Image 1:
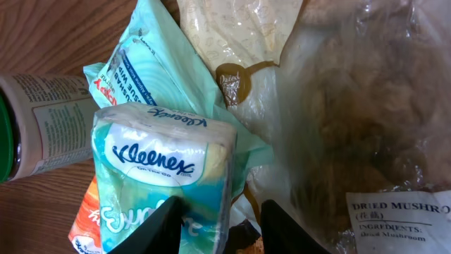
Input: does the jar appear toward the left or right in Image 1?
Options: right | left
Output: left
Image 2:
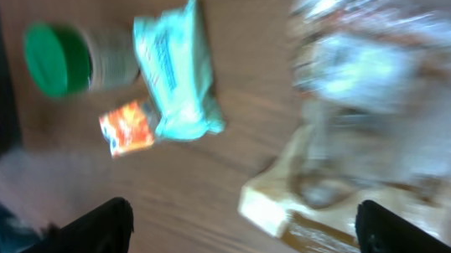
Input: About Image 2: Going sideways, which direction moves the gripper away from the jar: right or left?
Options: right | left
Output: right
